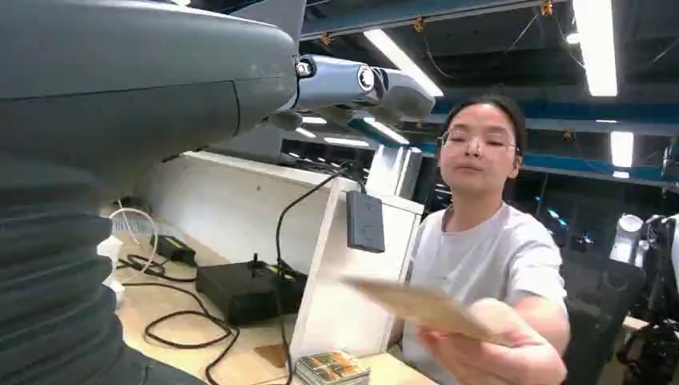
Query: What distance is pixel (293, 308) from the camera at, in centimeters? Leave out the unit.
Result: 61.9
